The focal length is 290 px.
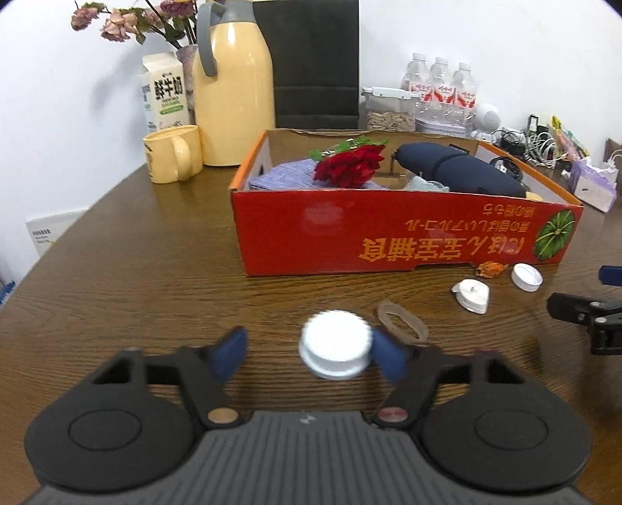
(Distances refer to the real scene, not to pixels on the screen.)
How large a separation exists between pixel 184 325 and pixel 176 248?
4.10 inches

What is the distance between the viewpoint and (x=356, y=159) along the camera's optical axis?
20.7cm

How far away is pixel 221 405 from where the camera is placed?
0.207 ft

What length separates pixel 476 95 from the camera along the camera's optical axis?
59.0 centimetres

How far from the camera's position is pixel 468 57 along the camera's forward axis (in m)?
0.527

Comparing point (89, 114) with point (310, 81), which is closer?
point (310, 81)

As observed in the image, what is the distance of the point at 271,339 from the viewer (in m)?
0.174

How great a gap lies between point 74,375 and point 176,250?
0.151m

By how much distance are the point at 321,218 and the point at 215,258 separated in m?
0.108

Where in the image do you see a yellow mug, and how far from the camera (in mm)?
[173,159], 386 mm

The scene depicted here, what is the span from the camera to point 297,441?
0.051 metres

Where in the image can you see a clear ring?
(402, 319)

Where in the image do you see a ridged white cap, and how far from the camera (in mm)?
(335, 344), 150 mm

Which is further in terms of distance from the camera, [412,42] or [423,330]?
[412,42]

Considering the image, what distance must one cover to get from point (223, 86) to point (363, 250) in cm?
35.3

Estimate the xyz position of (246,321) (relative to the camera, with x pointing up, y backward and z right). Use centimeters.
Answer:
(-4.1, -18.6, -4.1)

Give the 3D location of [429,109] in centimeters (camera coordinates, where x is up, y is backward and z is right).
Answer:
(35.3, -57.7, 28.4)

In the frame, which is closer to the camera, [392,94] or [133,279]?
[133,279]

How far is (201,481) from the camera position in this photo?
0.037m

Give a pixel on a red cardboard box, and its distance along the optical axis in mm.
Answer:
(389,233), 197 mm

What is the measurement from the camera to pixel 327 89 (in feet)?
1.665
